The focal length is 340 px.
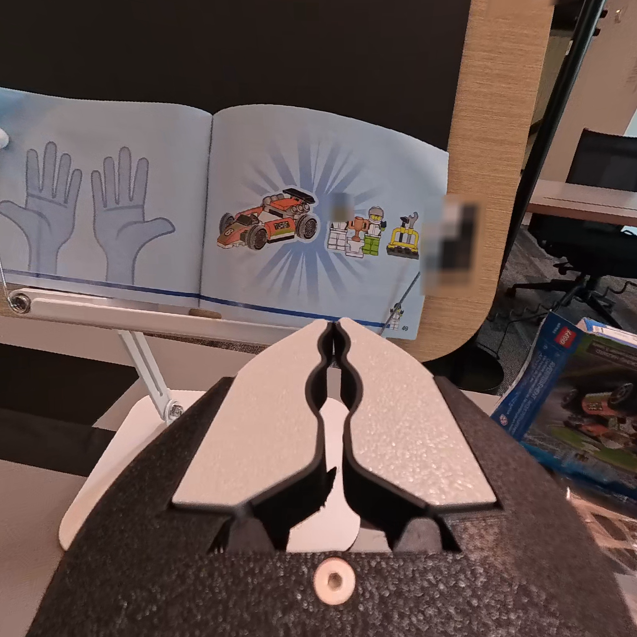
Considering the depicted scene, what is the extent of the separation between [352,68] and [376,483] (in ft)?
0.656

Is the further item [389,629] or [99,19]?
[99,19]

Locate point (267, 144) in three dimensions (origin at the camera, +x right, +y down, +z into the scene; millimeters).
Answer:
(-24, -85, 177)

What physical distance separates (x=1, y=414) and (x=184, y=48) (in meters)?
0.369

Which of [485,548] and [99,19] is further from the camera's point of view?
[99,19]

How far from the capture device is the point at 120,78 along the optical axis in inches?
7.63

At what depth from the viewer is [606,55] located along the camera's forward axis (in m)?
3.862

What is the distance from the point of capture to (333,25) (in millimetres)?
183

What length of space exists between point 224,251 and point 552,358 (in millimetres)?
288

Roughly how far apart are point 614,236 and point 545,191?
34.7 cm

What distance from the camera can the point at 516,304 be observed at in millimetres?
2194

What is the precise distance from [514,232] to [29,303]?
4.370 feet

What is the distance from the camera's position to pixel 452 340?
0.653ft

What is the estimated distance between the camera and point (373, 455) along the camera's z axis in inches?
2.76

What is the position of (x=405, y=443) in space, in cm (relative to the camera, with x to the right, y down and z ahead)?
(2.0, 2.8, 7.3)

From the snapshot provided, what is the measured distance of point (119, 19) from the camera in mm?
192

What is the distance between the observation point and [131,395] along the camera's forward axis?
1.222ft

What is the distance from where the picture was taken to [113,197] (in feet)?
0.646

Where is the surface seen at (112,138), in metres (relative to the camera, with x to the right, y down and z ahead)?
(-0.109, -0.094, 0.196)

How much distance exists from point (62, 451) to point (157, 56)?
31.8 cm
